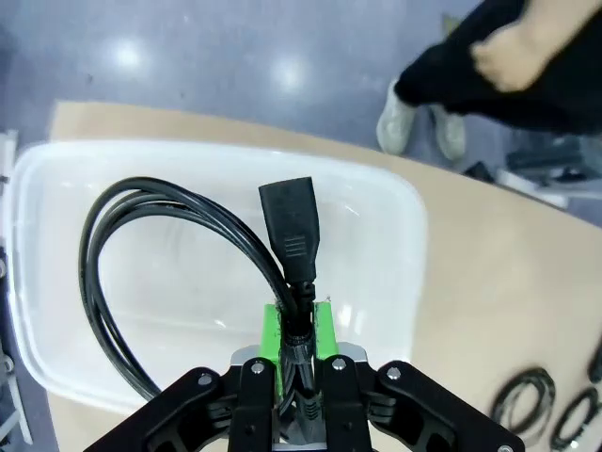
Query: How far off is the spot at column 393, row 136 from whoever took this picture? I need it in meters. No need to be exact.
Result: 1.09
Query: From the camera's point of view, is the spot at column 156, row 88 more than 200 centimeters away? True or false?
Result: False.
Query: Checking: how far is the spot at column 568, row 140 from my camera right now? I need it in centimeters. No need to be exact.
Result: 96
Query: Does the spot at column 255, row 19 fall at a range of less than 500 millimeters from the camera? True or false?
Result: False.
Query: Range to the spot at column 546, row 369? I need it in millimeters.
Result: 414
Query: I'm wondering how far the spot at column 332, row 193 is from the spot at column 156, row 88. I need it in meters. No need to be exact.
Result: 1.11
